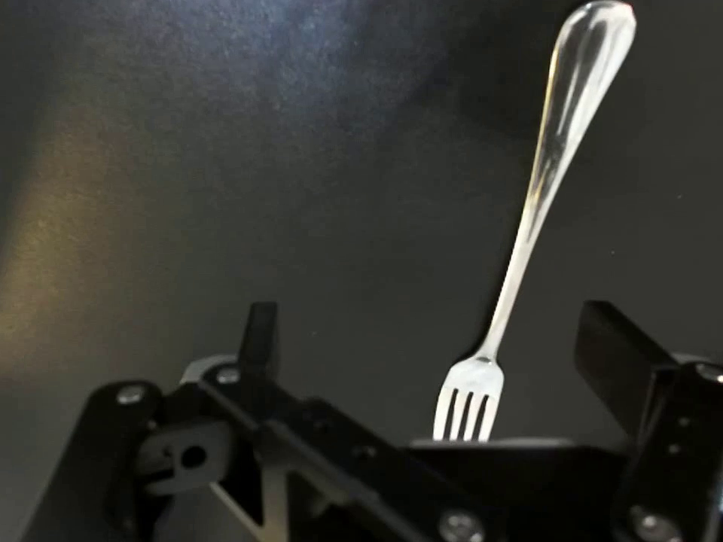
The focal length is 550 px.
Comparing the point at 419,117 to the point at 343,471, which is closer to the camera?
the point at 343,471

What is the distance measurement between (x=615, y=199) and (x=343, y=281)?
102 millimetres

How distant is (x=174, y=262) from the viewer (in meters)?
0.226

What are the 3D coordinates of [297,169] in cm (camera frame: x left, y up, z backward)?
(2.4, 3.7, -20.1)

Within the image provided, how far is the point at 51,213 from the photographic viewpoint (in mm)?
220

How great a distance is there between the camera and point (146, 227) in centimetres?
21.9

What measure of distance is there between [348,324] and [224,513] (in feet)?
0.499

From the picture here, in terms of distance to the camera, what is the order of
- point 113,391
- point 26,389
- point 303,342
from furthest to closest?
1. point 26,389
2. point 303,342
3. point 113,391

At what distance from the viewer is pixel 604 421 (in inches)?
9.55

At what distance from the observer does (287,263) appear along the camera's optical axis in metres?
0.221

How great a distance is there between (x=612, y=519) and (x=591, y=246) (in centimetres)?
14.7

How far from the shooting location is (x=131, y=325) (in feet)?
0.800

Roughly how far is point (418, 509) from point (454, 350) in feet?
0.538

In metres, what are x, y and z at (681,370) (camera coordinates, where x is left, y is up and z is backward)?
(-0.067, -0.021, -0.121)

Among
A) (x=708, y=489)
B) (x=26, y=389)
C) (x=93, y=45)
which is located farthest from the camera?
(x=26, y=389)

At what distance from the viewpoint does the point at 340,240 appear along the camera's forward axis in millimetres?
213

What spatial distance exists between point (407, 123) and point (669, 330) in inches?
5.06

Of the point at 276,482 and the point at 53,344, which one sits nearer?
the point at 276,482

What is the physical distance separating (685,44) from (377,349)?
5.92 inches

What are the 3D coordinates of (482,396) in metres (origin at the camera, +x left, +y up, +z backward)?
(-0.052, -0.054, -0.243)

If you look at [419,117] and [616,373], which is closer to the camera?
[616,373]

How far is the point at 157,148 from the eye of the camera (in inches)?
7.97

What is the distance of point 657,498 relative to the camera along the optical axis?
0.246ft
